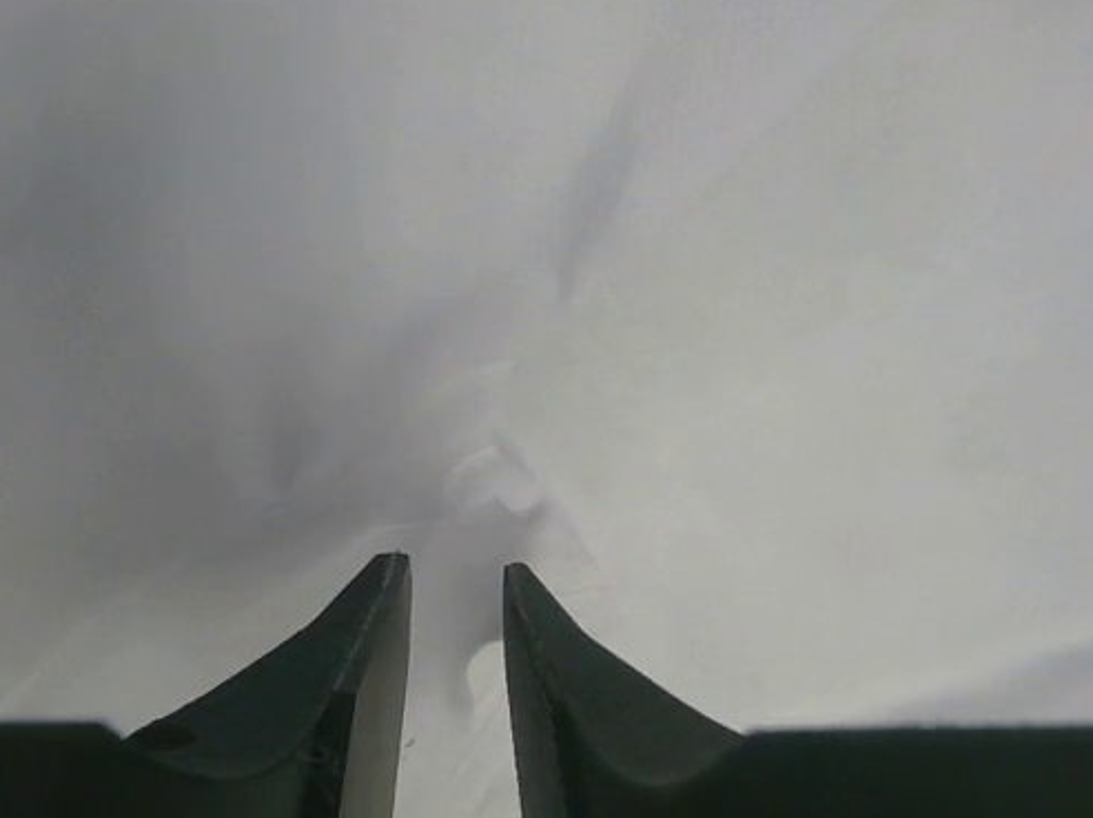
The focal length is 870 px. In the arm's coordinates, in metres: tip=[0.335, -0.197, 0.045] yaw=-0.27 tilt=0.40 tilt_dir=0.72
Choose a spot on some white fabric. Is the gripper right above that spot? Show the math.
White fabric: pixel (719, 275)
Where the gripper would land: (415, 481)
Gap right in the picture ≈ 0.060 m
Gap up in the picture ≈ 0.039 m
Picture right, in the arm's axes = (cos(yaw), sin(yaw)) = (cos(-0.27), sin(-0.27)) = (0.964, -0.267)
Picture up, in the arm's axes = (-sin(yaw), cos(yaw)) = (0.267, 0.964)
Move = gap right * picture right + gap up * picture up = 0.060 * (0.964, -0.267) + 0.039 * (0.267, 0.964) = (0.068, 0.022) m
Goal = tip + move = (0.335, -0.197) + (0.068, 0.022) = (0.403, -0.175) m
Distance to move = sqrt(0.068^2 + 0.022^2) = 0.071 m
Lined up (within 0.02 m)? 0.071 >= 0.02, so no
